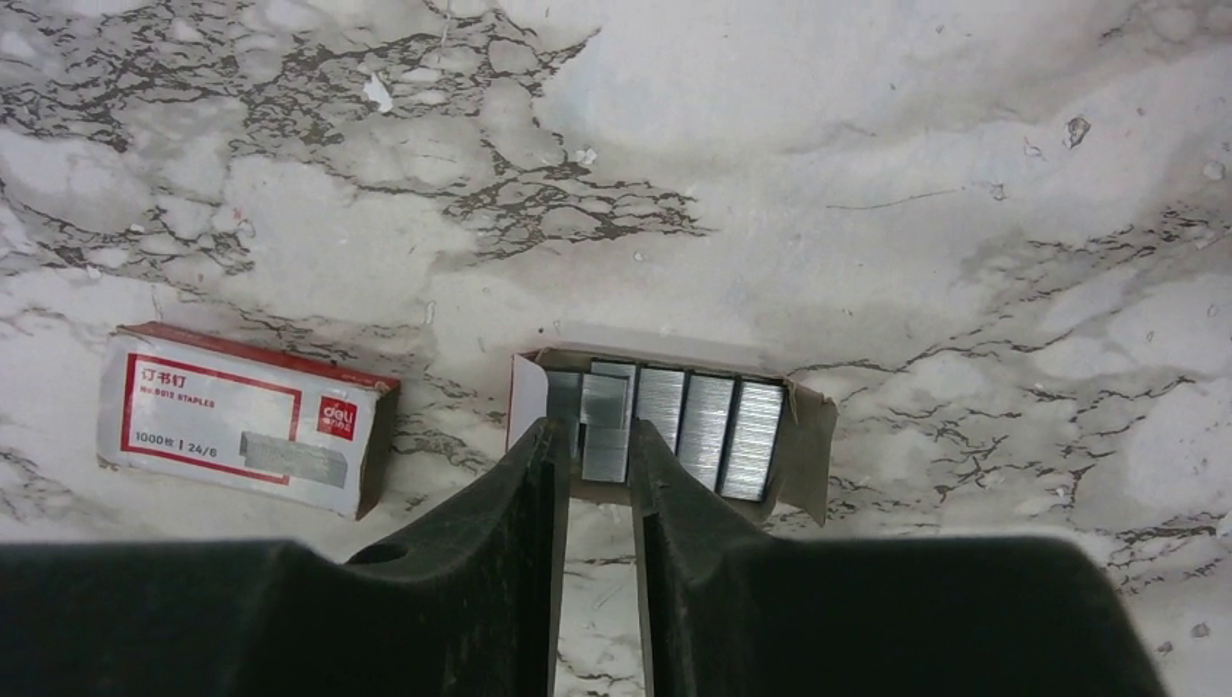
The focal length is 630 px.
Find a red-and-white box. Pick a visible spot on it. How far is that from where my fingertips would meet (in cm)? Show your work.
Where the fingertips would meet: at (597, 432), depth: about 14.9 cm
Red-and-white box: at (224, 413), depth: about 16.0 cm
Ahead = object depth - fingertip depth = 16.0 - 14.9 = 1.1 cm
Right of the fingertips: about -9.6 cm
Down from the fingertips: about -0.3 cm
Straight-line distance = sqrt(ahead^2 + right^2 + down^2) = sqrt(1.1^2 + (-9.6)^2 + (-0.3)^2) = 9.7 cm
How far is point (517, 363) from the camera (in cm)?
16.2
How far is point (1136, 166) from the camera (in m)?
0.170
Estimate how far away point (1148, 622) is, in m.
0.200
